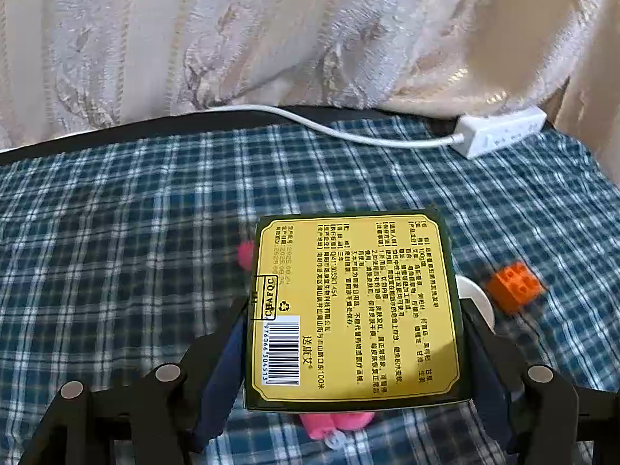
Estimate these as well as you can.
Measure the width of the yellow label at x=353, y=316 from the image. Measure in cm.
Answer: I'd say 5.9cm.
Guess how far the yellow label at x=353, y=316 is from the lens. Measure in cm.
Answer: I'd say 9.9cm.
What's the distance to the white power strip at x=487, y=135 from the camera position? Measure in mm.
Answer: I'd estimate 393mm.
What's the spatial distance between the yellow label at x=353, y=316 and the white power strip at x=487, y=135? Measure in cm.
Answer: Best guess: 35.5cm.
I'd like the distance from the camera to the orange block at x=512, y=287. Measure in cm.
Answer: 24.6cm, roughly.
